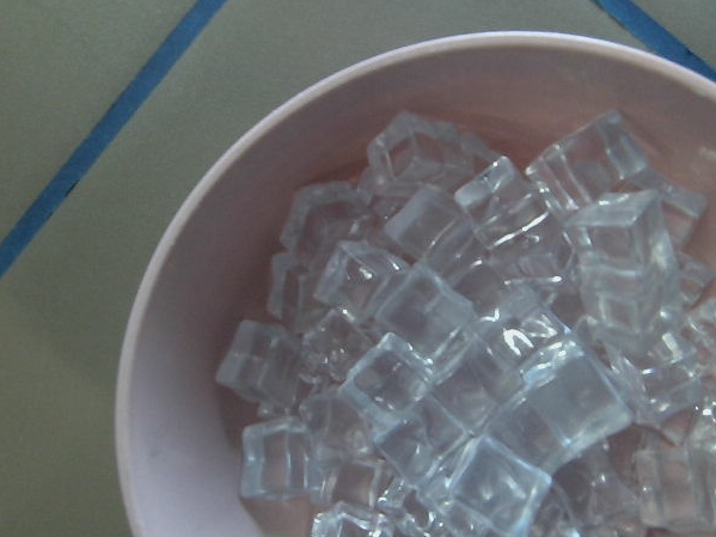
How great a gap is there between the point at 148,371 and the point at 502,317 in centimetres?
10.8

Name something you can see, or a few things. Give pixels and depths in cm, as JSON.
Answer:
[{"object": "ice", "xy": [487, 372], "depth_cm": 17.6}]

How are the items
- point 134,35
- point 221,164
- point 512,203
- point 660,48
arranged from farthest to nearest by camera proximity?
point 134,35
point 660,48
point 512,203
point 221,164

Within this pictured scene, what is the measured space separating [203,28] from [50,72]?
73 millimetres

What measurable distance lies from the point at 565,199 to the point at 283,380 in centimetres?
11.3

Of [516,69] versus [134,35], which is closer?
[516,69]

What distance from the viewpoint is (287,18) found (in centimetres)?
23.7

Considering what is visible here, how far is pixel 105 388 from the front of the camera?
250 millimetres

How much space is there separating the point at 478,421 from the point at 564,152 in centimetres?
8.8

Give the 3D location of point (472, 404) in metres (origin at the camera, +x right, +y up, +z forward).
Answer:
(0.037, -0.044, 0.177)

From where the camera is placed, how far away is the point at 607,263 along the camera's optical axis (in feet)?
0.57

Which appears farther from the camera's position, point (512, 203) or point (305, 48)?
point (305, 48)

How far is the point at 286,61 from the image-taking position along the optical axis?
0.780ft

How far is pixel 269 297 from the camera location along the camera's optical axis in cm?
20.1

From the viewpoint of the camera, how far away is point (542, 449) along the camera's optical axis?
0.17 meters

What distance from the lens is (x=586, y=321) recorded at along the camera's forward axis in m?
0.18

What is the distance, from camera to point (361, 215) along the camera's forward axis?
18.6cm

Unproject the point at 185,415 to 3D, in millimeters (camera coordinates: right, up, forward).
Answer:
(-54, -46, 174)
